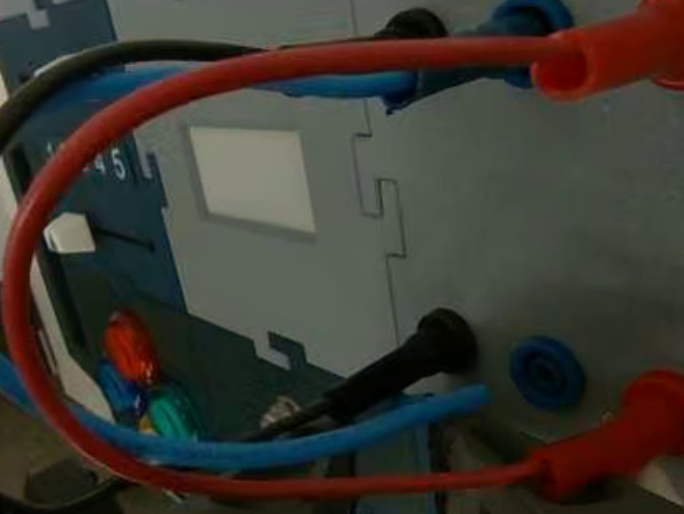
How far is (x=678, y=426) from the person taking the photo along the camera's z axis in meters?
0.101

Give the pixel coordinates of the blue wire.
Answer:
[411, 412]

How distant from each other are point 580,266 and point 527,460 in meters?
0.033

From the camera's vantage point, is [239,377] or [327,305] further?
[239,377]

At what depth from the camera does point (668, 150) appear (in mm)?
95

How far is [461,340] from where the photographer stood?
0.134 meters

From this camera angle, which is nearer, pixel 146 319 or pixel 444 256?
pixel 444 256

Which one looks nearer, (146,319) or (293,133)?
(293,133)

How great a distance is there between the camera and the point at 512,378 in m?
0.128

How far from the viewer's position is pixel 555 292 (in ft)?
0.383

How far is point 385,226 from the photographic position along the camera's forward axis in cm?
14.4

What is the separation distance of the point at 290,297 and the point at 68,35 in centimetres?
11.6

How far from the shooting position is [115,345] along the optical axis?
26.7 cm

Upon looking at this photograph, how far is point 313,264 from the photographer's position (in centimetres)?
16.7

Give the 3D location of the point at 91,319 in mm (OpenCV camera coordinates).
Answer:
(-107, 27, 301)

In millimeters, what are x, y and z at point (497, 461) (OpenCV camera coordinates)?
(23, 30, 101)

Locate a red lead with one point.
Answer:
(14,282)

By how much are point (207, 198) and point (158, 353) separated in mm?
86
